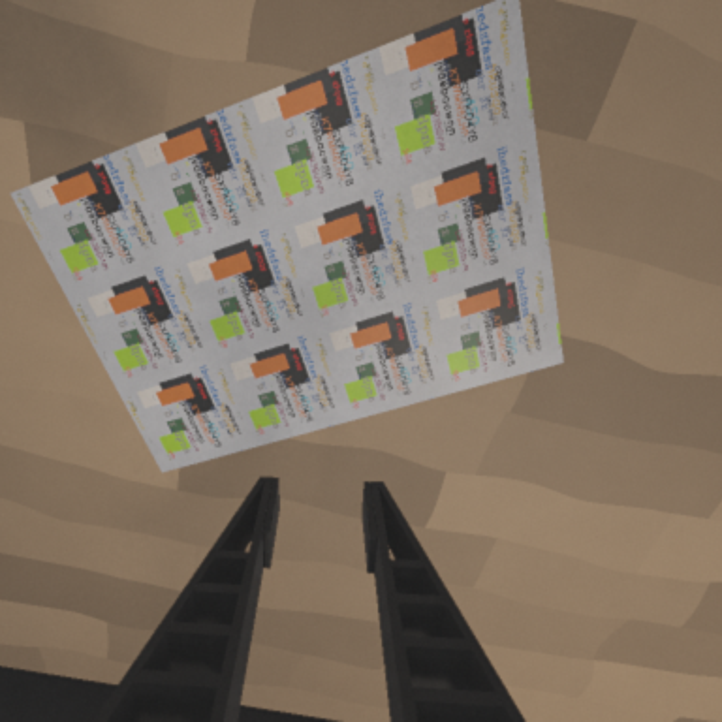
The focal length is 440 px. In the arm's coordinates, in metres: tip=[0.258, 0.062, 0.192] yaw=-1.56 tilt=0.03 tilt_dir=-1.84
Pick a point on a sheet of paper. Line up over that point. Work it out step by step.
Sheet of paper: pixel (316, 245)
Where the gripper would land: (318, 320)
Offset right in the picture ~ -0.002 m
Offset up in the picture ~ 0.048 m
Picture right, in the arm's axes = (cos(yaw), sin(yaw)) = (cos(-1.56), sin(-1.56)) = (0.011, -1.000)
Picture up, in the arm's axes = (-sin(yaw), cos(yaw)) = (1.000, 0.011)
Move = offset right * picture right + offset up * picture up = -0.002 * (0.011, -1.000) + 0.048 * (1.000, 0.011) = (0.048, 0.003) m
Goal = tip + move = (0.258, 0.062) + (0.048, 0.003) = (0.306, 0.065) m
Distance to move = sqrt(0.048**2 + 0.003**2) = 0.048 m
Lined up before moving (within 0.02 m)? 0.048 >= 0.02, so no
